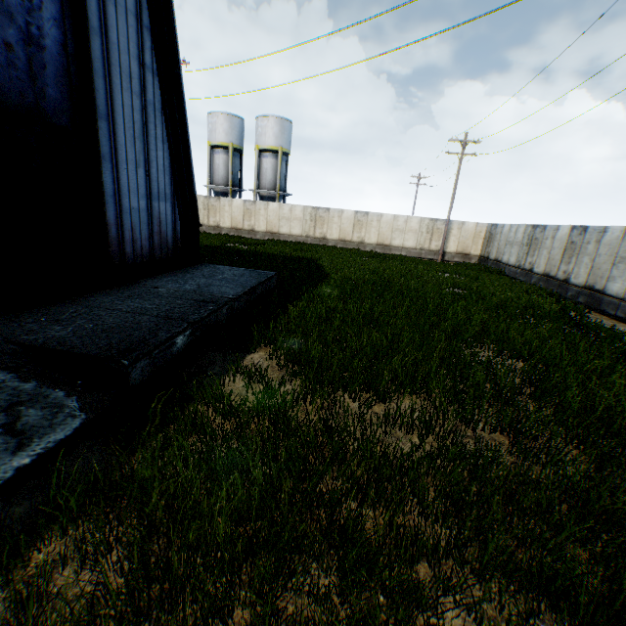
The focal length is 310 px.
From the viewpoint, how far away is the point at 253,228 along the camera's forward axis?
31500 mm

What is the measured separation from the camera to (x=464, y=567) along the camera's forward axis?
285 cm

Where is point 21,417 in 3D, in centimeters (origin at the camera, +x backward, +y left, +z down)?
(-376, 351, 125)

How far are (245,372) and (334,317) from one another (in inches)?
152

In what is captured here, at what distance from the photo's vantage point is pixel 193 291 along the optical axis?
846 cm

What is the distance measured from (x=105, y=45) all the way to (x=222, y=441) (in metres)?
9.37

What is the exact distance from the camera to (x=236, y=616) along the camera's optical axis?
2385 millimetres

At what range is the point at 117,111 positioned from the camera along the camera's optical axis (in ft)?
26.1

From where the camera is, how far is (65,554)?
8.23 feet

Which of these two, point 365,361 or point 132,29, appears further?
point 132,29

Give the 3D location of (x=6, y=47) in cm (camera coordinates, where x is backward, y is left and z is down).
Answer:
(-544, 533, -462)

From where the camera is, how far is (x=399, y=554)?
2730 millimetres

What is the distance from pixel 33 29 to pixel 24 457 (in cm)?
754

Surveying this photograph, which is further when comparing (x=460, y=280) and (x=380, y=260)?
(x=380, y=260)

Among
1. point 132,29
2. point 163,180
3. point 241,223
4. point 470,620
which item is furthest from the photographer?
point 241,223

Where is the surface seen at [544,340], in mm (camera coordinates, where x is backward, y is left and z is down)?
(-8578, -6340, 764)

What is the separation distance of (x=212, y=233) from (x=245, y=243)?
8592 mm

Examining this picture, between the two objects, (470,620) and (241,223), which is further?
(241,223)

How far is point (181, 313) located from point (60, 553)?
4.75 meters

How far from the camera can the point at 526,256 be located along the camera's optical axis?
20.7 metres

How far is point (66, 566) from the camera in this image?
2551 millimetres

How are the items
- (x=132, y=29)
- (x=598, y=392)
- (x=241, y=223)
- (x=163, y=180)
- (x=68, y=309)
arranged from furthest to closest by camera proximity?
1. (x=241, y=223)
2. (x=163, y=180)
3. (x=132, y=29)
4. (x=68, y=309)
5. (x=598, y=392)

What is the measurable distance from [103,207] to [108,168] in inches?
42.5
